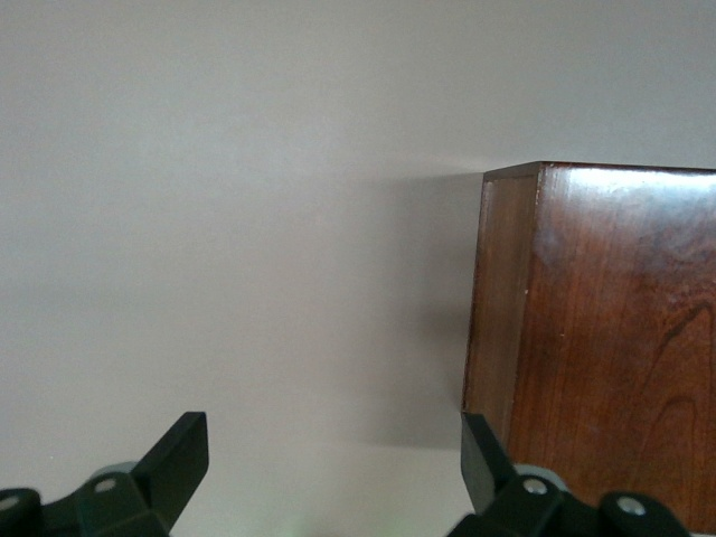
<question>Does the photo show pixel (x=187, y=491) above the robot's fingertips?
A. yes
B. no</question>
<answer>B</answer>
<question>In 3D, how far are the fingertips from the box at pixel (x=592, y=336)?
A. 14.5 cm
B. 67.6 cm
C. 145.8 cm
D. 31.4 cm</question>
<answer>D</answer>
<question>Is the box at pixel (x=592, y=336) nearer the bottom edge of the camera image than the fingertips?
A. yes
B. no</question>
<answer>B</answer>
